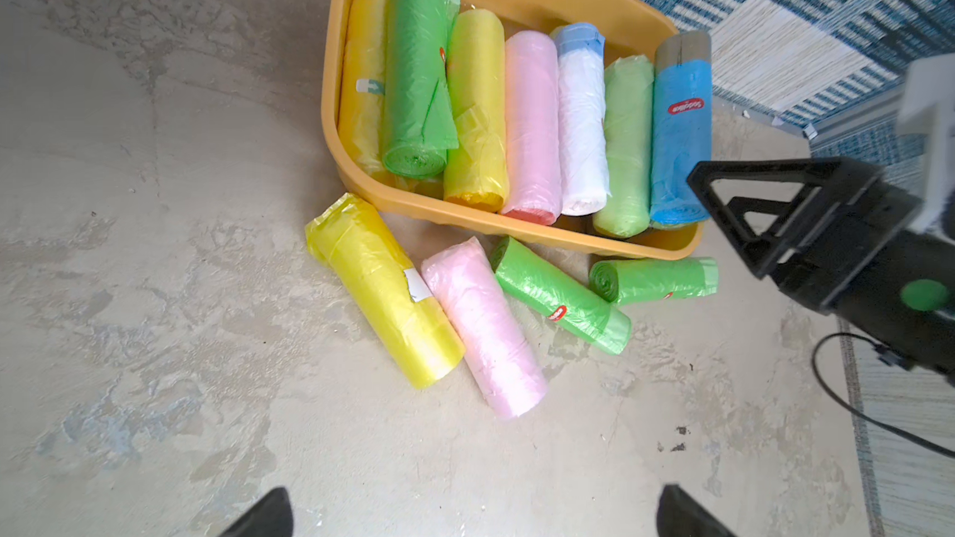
<question>Using column numbers that increase to the right, is the column of the green roll seen at (534, 281) the bigger number compared with the yellow roll seen at (347, 235)?</question>
<answer>yes</answer>
<question>Which direction, right or left as seen by the camera, moves the green roll seen at (534, 281) horizontally farther from the yellow roll seen at (347, 235)?</question>
<answer>right</answer>
